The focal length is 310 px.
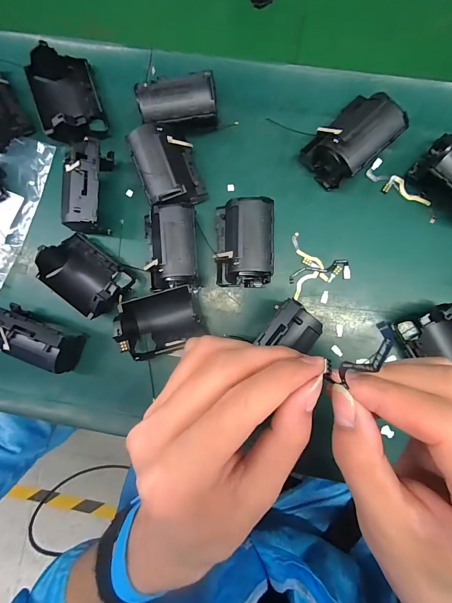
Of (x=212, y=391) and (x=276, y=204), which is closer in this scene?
(x=212, y=391)

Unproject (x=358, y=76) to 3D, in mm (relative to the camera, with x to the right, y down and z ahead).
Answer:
(117, -197, 273)

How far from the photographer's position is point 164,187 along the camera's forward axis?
0.836 ft

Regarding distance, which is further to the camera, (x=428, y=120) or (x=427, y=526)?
(x=428, y=120)

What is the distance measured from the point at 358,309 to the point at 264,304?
0.274 ft

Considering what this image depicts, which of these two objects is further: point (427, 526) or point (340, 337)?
point (340, 337)

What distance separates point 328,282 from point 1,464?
0.54 m

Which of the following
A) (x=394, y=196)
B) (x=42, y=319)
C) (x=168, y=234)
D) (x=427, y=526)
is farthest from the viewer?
(x=42, y=319)

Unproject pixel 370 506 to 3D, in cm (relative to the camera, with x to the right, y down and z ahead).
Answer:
(6.3, 8.9, 13.6)

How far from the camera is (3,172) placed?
0.991ft

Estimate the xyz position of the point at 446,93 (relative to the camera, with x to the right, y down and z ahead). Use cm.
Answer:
(19.2, -18.1, 27.1)

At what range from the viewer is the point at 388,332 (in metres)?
0.28

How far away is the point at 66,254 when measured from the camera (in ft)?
0.94

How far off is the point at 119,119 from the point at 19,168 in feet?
0.36

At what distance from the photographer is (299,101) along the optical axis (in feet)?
0.92

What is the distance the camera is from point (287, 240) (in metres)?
0.28

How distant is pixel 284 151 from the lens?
286mm

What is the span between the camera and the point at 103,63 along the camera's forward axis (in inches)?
11.44

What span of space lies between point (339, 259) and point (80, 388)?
271mm

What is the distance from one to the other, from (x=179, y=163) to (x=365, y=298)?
20.1 cm

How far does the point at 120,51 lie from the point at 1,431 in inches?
20.93

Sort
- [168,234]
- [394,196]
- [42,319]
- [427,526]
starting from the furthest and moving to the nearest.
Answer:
1. [42,319]
2. [394,196]
3. [168,234]
4. [427,526]

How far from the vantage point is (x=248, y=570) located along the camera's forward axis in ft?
0.79
